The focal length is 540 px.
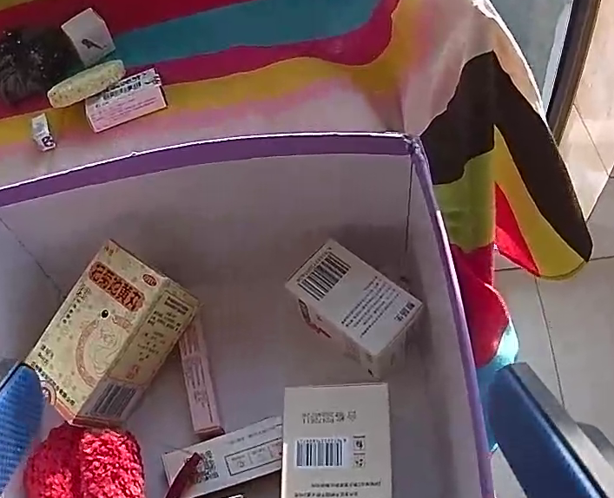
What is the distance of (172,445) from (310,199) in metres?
0.167

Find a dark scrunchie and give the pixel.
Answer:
(28, 62)

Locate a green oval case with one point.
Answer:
(84, 83)

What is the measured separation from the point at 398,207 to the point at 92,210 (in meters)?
0.174

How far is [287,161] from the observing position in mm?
277

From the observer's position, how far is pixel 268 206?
0.302 metres

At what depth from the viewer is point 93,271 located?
28.9 centimetres

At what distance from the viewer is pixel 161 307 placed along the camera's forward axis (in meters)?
0.286

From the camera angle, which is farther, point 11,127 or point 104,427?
point 11,127

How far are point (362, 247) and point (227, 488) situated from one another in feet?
0.537

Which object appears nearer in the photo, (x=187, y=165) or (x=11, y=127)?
(x=187, y=165)

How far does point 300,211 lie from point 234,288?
0.080m

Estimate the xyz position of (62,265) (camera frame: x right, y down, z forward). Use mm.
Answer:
(-153, 10, 311)

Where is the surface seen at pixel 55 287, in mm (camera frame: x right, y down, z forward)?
(-164, 26, 323)

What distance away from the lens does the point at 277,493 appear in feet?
0.899

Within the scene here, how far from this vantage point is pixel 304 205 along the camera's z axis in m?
0.302

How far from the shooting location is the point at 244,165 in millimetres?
277

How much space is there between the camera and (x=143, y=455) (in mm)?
293
